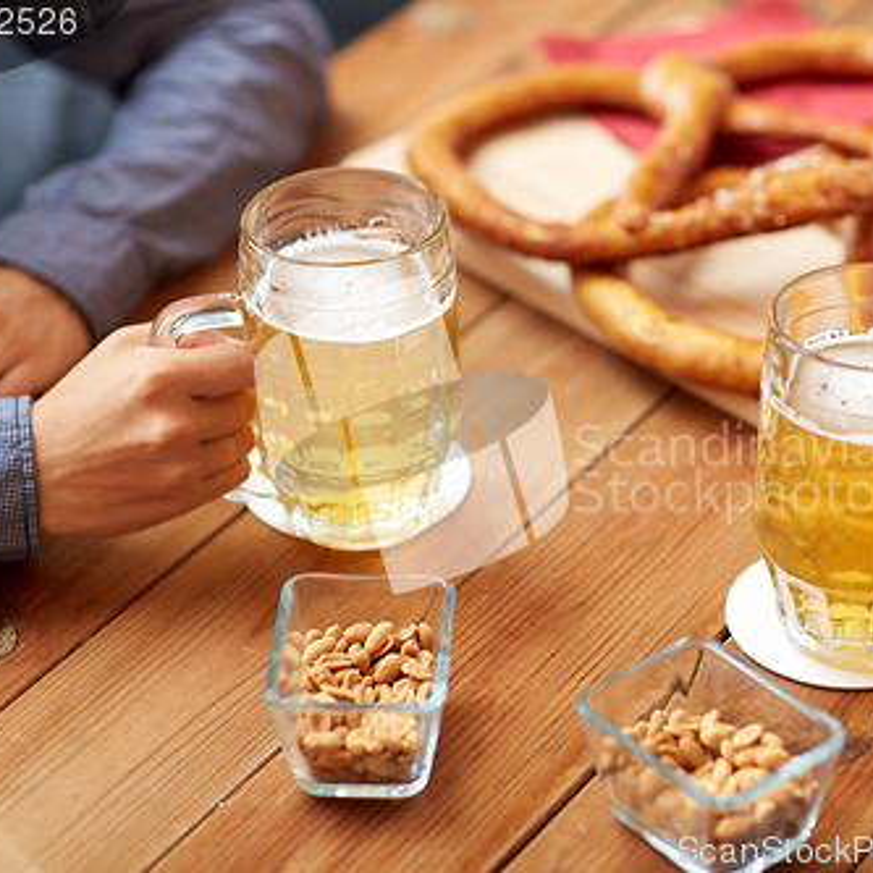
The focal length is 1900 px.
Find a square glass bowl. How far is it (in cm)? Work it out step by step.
Pixel: (360, 680)
Edges: (349, 795), (370, 578)
Span in pixels = √((370 − 349)² + (795 − 578)²) = 218 px
Real span ≈ 7.9 cm
Depth = focal length × real span / span in pixels = 1900 × 7.9 / 218 = 68.9 cm
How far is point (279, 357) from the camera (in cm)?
73.8
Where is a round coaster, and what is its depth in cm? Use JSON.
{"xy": [808, 669], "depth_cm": 72.7}
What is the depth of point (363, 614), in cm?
71.9
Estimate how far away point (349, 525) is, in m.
0.793
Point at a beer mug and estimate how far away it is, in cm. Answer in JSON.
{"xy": [871, 454], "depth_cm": 66.0}
